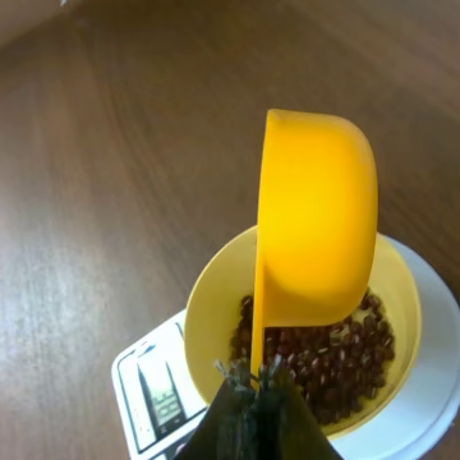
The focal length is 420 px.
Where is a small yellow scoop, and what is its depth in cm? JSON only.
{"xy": [317, 211], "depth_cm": 9.9}
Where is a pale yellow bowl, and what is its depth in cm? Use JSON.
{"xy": [224, 283], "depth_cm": 24.2}
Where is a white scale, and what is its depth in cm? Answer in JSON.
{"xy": [161, 404], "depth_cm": 26.9}
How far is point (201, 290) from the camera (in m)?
0.233
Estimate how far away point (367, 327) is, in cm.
22.9
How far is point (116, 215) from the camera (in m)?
0.412
